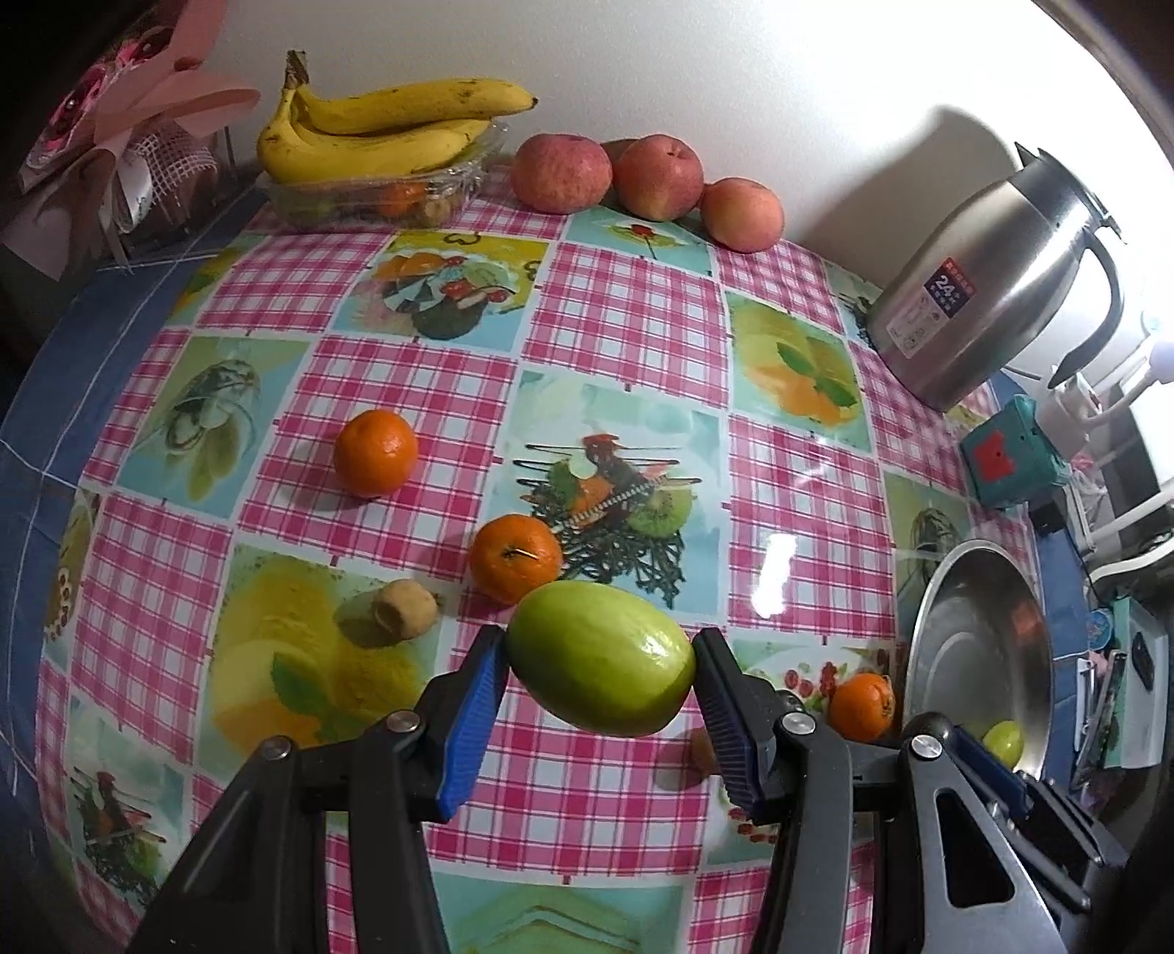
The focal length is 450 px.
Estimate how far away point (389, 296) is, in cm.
23.5
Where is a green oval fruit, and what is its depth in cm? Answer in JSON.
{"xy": [596, 654], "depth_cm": 10.0}
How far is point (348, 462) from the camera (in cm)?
16.9
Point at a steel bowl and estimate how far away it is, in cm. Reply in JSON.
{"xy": [963, 674], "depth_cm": 22.7}
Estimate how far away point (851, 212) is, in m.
0.32
